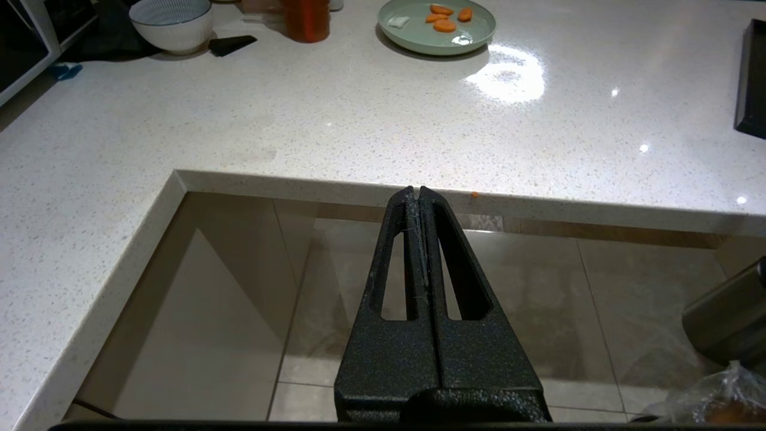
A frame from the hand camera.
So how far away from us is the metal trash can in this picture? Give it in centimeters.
111.1 cm.
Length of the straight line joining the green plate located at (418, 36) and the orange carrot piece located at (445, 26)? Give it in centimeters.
5.6 cm.
